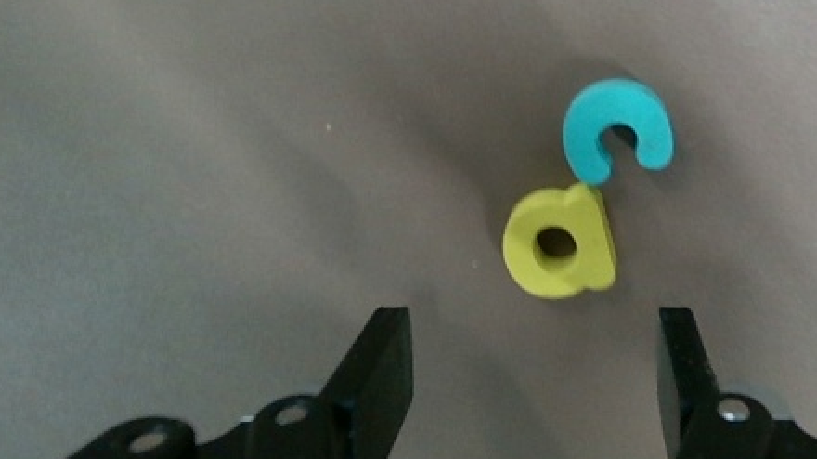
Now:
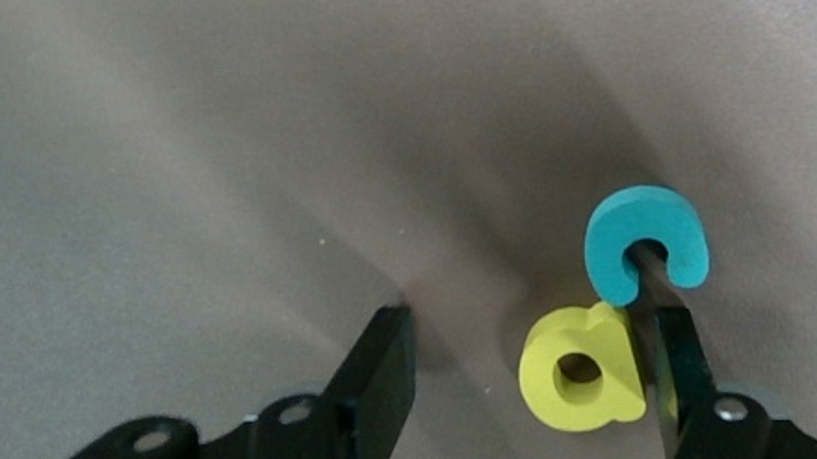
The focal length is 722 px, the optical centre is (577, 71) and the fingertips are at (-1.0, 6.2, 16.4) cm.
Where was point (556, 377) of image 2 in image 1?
[535, 249]
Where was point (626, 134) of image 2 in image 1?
[595, 46]
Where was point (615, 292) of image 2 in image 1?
[590, 173]
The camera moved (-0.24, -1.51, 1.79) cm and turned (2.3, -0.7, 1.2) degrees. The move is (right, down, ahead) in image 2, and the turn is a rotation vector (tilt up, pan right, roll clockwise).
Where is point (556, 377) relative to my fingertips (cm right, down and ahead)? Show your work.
In image 1: (535, 249)
Lens distortion: small
With the camera's turn undone = (535, 249) rotated by (-2.3, 0.7, -1.2) degrees = (548, 281)
Parallax in y = 281 - 377 = -96 px
Pixels from centre = 281 - 71 = 210 px
Depth = (focal length * move down - pixels from centre * move ahead) / parallax = (722 * (-1.51) - 210 * 1.79) / (-96) = (-1090.22 - 375.9) / (-96) = -1466.12 / (-96) = 15.3 cm
Right of the camera = (x - centre x) * depth / focal length = (556 - 577) * 15.3 / 722 = -0.4 cm
Down from the camera = (y - centre y) * depth / focal length = (377 - 71) * 15.3 / 722 = 6.5 cm
Offset = (right, down, depth) - fingertips = (-0.4, 6.5, 15.3) - (-1.0, 6.2, 16.4) = (0.6, 0.3, -1.1) cm
Between the fingers? yes
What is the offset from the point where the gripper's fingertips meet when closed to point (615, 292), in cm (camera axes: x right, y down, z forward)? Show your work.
In image 1: (590, 173)
Lens distortion: small
With the camera's turn undone = (590, 173) rotated by (-2.3, 0.7, -1.2) degrees = (601, 202)
Parallax in y = 202 - 292 = -90 px
Pixels from centre = 202 - 71 = 131 px
Depth = (focal length * move down - pixels from centre * move ahead) / parallax = (722 * (-1.51) - 131 * 1.79) / (-90) = (-1090.22 - 234.49) / (-90) = -1324.71 / (-90) = 14.7 cm
Right of the camera = (x - centre x) * depth / focal length = (615 - 577) * 14.7 / 722 = 0.8 cm
Down from the camera = (y - centre y) * depth / focal length = (292 - 71) * 14.7 / 722 = 4.5 cm
Offset = (right, down, depth) - fingertips = (0.8, 4.5, 14.7) - (-1.0, 6.2, 16.4) = (1.8, -1.7, -1.7) cm
Between the fingers? no
